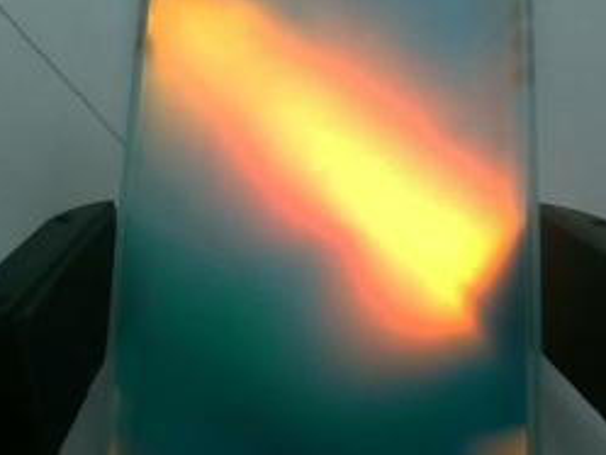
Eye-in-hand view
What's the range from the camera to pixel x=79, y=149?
Around 10.2 centimeters.
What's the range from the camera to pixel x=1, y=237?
Around 9.9 centimeters.
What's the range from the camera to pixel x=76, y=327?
Around 7.4 centimeters.
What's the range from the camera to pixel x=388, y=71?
Around 9.2 centimeters.
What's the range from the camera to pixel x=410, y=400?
Around 8.5 centimeters.
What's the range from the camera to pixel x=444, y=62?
Around 9.3 centimeters.
